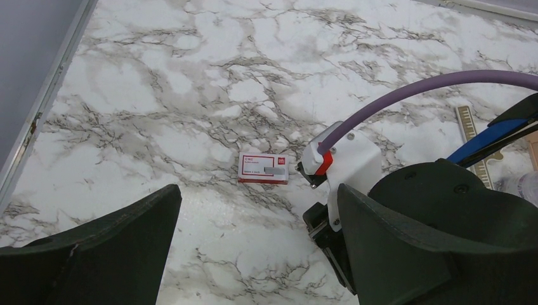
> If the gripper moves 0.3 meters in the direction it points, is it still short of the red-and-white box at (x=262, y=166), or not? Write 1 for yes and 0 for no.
0
